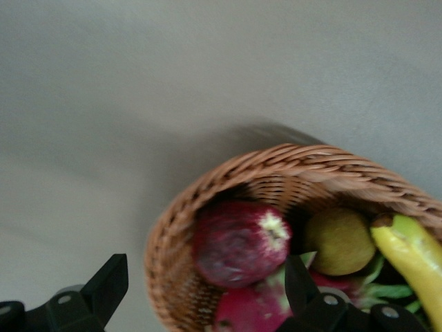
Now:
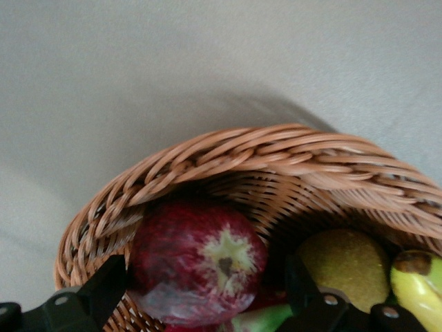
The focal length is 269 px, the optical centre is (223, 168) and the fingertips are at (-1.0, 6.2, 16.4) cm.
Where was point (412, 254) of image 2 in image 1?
[382, 215]
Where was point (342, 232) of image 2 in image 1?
[334, 210]
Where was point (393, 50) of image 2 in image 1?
[345, 81]
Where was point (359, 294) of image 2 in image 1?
[350, 248]
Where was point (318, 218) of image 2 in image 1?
[317, 204]
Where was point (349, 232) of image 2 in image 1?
[338, 209]
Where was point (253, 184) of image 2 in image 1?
[265, 186]
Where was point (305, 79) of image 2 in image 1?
[289, 109]
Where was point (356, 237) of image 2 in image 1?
[343, 211]
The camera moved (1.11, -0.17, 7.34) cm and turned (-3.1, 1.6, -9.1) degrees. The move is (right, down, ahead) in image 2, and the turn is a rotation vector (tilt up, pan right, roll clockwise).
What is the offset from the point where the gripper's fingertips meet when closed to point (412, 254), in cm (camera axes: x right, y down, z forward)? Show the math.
In image 1: (382, 215)
Lens distortion: small
With the camera's turn undone = (382, 215) rotated by (3.1, -1.6, 9.1) degrees = (363, 223)
Parallax in x = 363 − 412 = -49 px
Pixels from centre = 363 − 223 = 140 px
Depth = (focal length × move right − pixels from centre × move ahead) / parallax = (269 × 1.11 − 140 × 7.34) / (-49) = (298.59 − 1027.6) / (-49) = -729.01 / (-49) = 14.9 cm
Right of the camera = (x − centre x) × depth / focal length = (412 − 223) × 14.9 / 269 = 10.5 cm
Down from the camera = (y − centre y) × depth / focal length = (254 − 168) × 14.9 / 269 = 4.8 cm
From the fingertips = (right, down, depth) − fingertips = (10.5, 4.8, 14.9) − (-1.0, 6.2, 16.4) = (11.5, -1.4, -1.5) cm
Is that point where the fingertips would close? no
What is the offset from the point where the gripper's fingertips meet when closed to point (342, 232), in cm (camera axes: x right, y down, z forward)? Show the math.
In image 1: (334, 210)
Lens distortion: small
With the camera's turn undone = (334, 210) rotated by (3.1, -1.6, 9.1) degrees = (318, 211)
Parallax in x = 318 − 342 = -24 px
Pixels from centre = 318 − 223 = 95 px
Depth = (focal length × move right − pixels from centre × move ahead) / parallax = (269 × 1.11 − 95 × 7.34) / (-24) = (298.59 − 697.3) / (-24) = -398.71 / (-24) = 16.6 cm
Right of the camera ≈ 7.5 cm
Down from the camera ≈ 4.0 cm
From the fingertips = (right, down, depth) − fingertips = (7.5, 4.0, 16.6) − (-1.0, 6.2, 16.4) = (8.5, -2.2, 0.2) cm
Is that point where the fingertips would close? no
